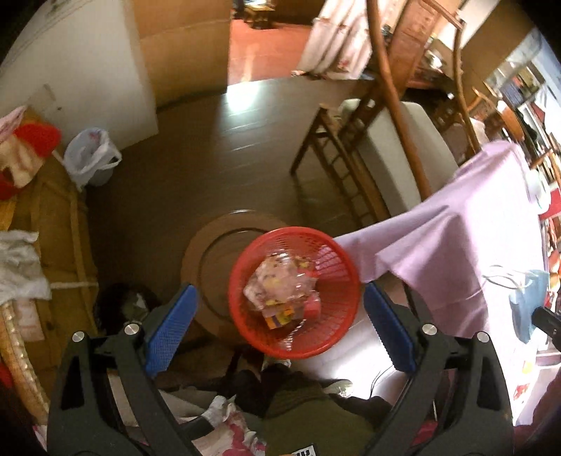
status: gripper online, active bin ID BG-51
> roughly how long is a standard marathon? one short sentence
A marathon is about 42.2 km long.
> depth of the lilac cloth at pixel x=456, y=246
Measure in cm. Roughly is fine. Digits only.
18
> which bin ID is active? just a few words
Bin BG-51
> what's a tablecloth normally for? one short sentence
It covers a table to protect it or make it look nice.
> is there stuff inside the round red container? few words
Yes, there is.
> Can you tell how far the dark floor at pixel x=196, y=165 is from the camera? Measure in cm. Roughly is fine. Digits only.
100
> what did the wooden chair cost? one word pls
Unknown
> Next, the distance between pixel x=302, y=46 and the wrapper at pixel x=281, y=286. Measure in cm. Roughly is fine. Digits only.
272
